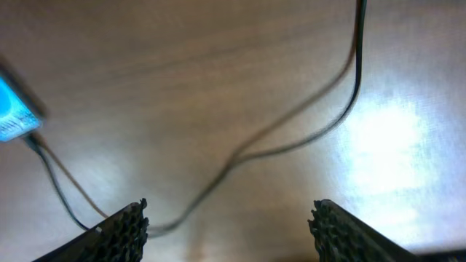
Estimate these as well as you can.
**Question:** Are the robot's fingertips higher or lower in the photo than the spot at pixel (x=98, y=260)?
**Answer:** higher

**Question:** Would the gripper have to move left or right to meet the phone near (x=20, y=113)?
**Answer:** left

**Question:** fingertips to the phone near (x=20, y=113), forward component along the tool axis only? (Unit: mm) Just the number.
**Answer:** 158

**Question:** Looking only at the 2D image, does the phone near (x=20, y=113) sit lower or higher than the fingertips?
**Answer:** higher

